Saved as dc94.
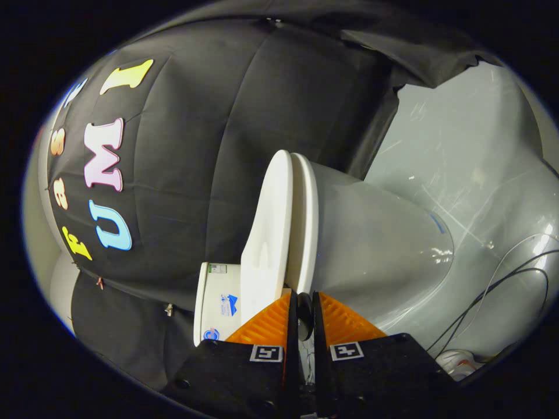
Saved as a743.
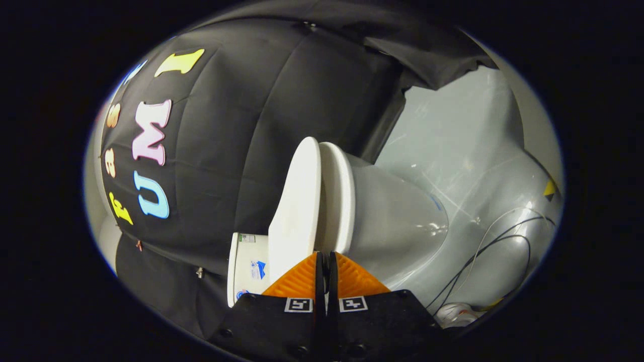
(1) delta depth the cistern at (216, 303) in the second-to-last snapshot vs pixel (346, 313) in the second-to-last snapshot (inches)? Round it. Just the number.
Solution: 14
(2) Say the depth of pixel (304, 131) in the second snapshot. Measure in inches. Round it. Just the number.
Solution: 26
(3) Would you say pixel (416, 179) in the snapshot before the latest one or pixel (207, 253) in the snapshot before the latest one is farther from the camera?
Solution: pixel (207, 253) in the snapshot before the latest one
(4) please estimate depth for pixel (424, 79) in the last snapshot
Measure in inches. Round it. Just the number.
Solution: 21
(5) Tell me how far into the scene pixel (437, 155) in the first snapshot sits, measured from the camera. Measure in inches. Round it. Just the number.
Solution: 18
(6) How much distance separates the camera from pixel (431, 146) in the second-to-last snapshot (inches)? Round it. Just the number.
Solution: 18
